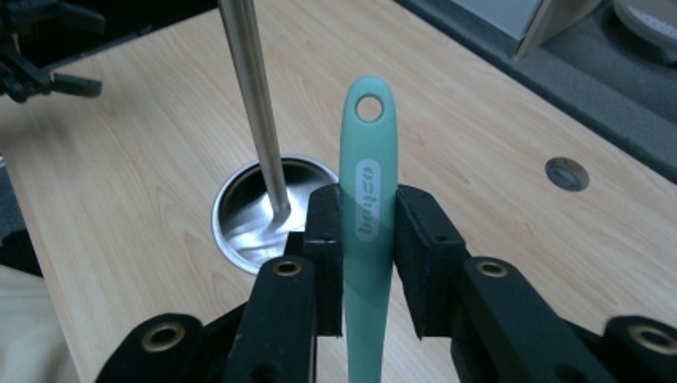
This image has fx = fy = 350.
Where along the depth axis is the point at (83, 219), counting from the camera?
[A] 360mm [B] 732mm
A
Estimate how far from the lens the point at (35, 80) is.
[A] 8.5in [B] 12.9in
B
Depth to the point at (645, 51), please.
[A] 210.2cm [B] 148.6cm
B
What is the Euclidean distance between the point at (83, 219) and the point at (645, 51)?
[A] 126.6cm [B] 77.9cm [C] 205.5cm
C
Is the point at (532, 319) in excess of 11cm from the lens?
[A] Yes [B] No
B
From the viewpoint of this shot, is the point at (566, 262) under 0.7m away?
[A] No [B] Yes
B
